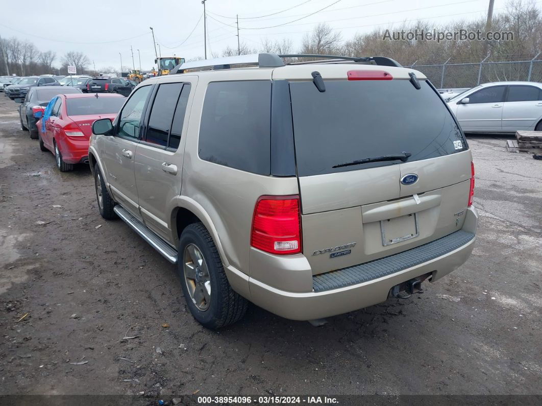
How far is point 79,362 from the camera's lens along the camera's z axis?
2951 millimetres

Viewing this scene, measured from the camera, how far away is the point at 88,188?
25.7ft

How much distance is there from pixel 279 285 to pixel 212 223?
0.71 m

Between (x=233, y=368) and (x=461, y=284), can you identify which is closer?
(x=233, y=368)

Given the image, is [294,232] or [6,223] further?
[6,223]

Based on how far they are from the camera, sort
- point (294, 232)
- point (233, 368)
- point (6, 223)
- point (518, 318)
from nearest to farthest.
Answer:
1. point (294, 232)
2. point (233, 368)
3. point (518, 318)
4. point (6, 223)

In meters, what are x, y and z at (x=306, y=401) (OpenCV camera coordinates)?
(0.23, 1.27, 2.60)

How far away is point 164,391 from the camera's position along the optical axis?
8.79 ft

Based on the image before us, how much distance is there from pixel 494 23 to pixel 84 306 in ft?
103

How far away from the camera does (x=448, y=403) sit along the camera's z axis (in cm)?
257

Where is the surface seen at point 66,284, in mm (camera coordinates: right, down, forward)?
(-2077, 825, 4121)

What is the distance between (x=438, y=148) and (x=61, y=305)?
138 inches

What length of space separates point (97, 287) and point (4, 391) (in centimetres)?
144

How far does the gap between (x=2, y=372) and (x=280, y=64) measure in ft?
9.48

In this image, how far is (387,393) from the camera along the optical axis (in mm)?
2645

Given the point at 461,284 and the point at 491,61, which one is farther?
the point at 491,61

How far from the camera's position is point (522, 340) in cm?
317

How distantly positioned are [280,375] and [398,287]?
1019mm

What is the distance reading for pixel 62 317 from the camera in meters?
3.53

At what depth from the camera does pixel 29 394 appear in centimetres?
265

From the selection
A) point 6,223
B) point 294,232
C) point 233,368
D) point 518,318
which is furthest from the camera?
point 6,223

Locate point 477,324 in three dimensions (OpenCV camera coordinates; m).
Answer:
(1.73, 1.02, 3.41)

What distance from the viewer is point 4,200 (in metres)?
7.01
